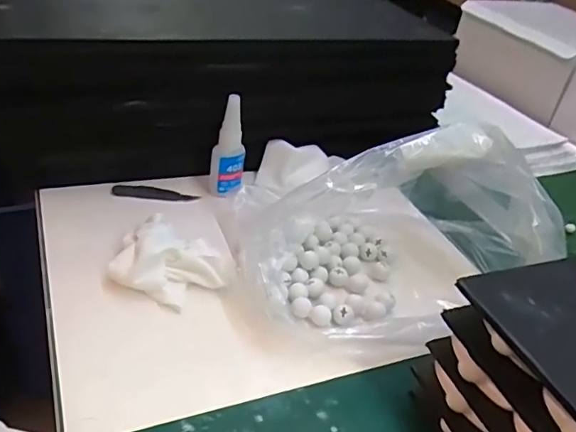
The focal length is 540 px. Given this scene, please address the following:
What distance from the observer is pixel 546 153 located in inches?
29.21

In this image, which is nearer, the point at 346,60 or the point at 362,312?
the point at 362,312

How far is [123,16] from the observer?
1.739ft

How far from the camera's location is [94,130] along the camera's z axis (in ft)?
1.57

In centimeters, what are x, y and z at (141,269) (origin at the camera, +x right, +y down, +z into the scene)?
(-11.6, 4.2, 41.8)

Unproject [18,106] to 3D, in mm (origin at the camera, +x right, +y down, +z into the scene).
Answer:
(-231, -94, 449)

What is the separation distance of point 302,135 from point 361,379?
29.9 centimetres

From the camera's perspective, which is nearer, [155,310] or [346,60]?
[155,310]

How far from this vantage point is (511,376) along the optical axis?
31.2 cm

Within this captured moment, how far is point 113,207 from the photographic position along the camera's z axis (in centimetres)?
50.6

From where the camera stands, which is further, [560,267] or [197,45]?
[197,45]

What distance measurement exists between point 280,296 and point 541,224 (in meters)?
0.22

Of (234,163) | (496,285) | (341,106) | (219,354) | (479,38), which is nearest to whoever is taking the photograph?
(496,285)

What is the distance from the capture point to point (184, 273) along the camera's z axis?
435 mm

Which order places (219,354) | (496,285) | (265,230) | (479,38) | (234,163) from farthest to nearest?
(479,38)
(234,163)
(265,230)
(219,354)
(496,285)

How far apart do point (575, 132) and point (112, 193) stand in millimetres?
649

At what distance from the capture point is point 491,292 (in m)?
0.33

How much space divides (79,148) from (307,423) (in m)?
0.33

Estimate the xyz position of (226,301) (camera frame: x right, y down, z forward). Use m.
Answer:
(-0.050, 0.069, 0.428)

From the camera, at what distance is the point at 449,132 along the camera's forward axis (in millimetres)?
449

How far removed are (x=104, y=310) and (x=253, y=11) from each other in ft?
1.43

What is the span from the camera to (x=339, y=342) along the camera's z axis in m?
0.39

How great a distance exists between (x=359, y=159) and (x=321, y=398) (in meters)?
0.19
